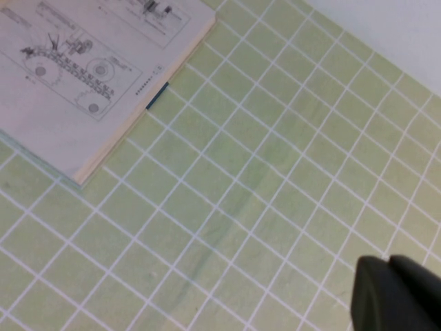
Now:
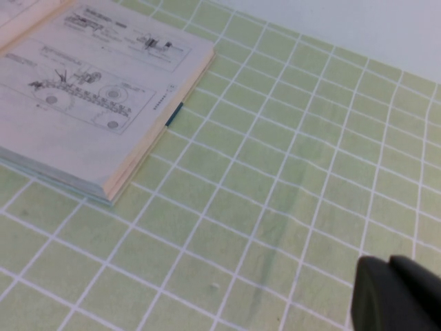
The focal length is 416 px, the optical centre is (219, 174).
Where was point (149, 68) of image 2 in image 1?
[141, 40]
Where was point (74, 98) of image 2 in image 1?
[62, 71]
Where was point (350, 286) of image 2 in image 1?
[264, 289]
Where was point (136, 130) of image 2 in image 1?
[114, 117]
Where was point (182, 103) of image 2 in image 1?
[167, 82]
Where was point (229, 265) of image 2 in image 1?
[169, 258]
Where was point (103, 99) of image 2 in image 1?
[89, 76]
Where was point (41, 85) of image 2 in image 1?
[33, 52]
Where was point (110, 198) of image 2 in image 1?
[80, 183]
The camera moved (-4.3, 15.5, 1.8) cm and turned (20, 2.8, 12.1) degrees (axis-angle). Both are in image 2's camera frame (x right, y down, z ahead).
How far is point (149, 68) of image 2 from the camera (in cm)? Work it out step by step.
Match in image 1: (141, 40)
Lens distortion: small
With the camera's turn undone = (141, 40) rotated by (-20, -2.8, -12.1) degrees = (113, 209)
Disparity in y = 209 - 68 = 141 px
Pixels from centre = 209 - 174 = 35 px
Depth = (focal length · move down - pixels from centre · move ahead) / disparity = (416 · 15.5 - 35 · 1.8) / 141 = (6448 - 63) / 141 = 6385 / 141 = 45.3 cm
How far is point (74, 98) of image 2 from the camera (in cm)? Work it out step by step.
Match in image 1: (62, 71)
Lens distortion: small
With the camera's turn undone = (62, 71) rotated by (-20, -2.8, -12.1) degrees = (37, 254)
Disparity in y = 254 - 98 = 156 px
Pixels from centre = 254 - 174 = 80 px
Depth = (focal length · move down - pixels from centre · move ahead) / disparity = (416 · 15.5 - 80 · 1.8) / 156 = (6448 - 144) / 156 = 6304 / 156 = 40.4 cm
